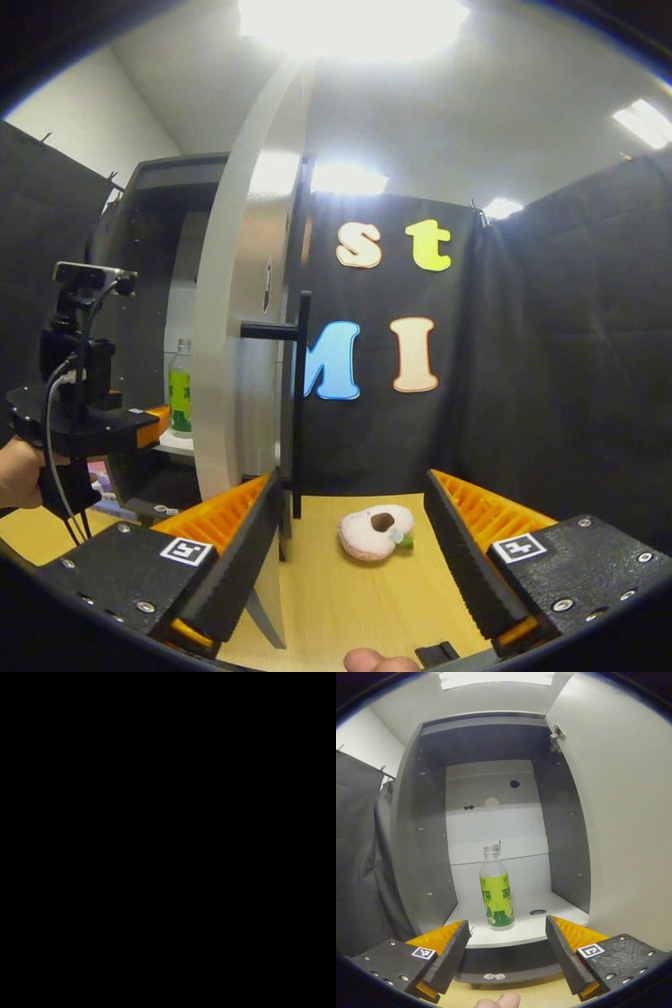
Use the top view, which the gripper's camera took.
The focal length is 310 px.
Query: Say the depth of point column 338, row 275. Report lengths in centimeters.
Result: ~111.2 centimeters
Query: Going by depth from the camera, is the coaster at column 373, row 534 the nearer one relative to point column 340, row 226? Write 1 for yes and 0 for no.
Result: 1
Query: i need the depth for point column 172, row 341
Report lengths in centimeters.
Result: ~89.5 centimeters
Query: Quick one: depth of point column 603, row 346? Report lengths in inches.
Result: ~21.5 inches
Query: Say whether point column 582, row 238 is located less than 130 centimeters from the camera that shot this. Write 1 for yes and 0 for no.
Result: 1
